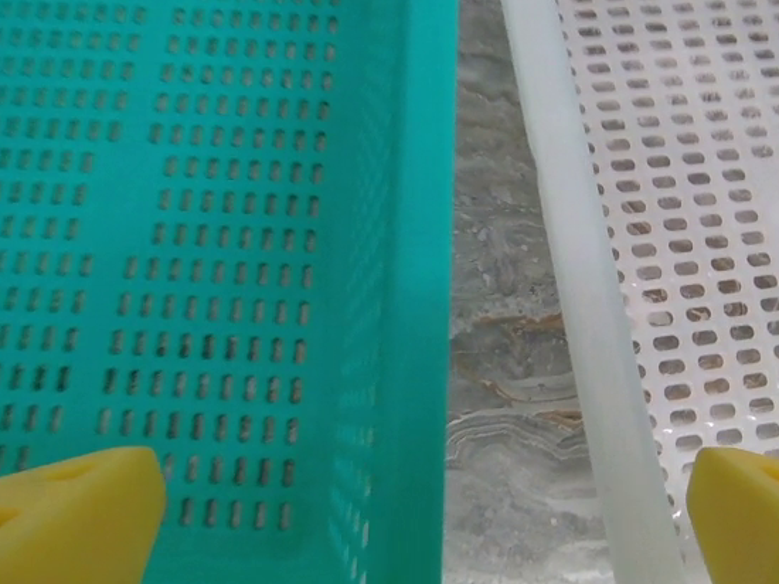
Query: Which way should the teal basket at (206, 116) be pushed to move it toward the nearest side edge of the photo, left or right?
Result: left
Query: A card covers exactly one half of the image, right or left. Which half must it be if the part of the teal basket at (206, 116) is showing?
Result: right
